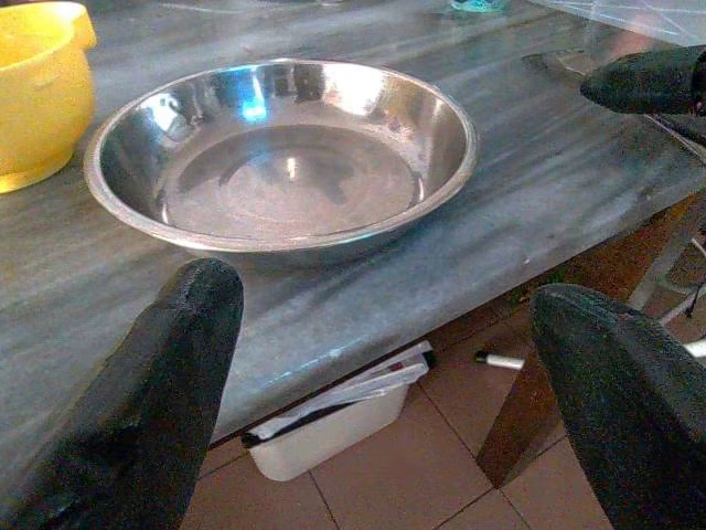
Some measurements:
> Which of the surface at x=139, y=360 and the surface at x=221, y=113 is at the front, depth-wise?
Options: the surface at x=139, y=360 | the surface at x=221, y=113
the surface at x=139, y=360
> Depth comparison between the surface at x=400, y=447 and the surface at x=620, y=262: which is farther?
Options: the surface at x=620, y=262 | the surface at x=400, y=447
the surface at x=400, y=447
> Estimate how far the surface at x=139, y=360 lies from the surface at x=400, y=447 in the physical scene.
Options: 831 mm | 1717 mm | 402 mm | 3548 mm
831 mm
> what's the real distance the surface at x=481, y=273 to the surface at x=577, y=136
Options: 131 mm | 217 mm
131 mm
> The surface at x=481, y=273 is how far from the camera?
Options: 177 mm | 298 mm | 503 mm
177 mm
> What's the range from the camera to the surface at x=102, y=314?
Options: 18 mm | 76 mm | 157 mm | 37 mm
157 mm
